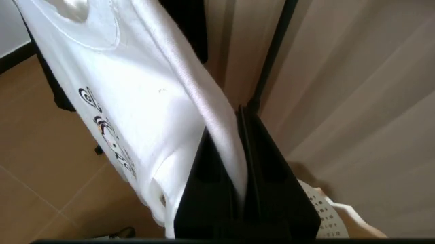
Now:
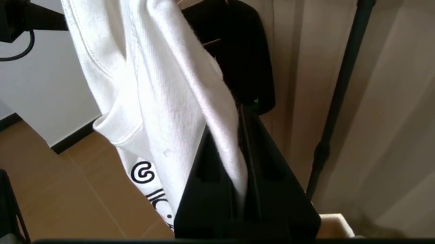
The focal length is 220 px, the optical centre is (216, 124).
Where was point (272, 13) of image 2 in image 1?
out of view
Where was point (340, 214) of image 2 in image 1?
hidden
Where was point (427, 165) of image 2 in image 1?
[326, 116]
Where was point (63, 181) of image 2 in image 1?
out of view
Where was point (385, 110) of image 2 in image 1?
[302, 72]
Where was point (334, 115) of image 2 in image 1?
[267, 77]
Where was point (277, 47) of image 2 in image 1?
[211, 3]
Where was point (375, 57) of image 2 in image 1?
[299, 23]
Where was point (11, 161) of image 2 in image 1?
out of view
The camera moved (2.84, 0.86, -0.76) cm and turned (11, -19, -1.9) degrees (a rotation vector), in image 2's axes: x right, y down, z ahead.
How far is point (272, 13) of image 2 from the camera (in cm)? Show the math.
Same point in image 1: out of view, so can't triangulate
Depth by eye ≈ 65.7 cm
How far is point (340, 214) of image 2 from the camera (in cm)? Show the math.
Same point in image 1: hidden, so can't triangulate
Depth by eye ≈ 112.9 cm
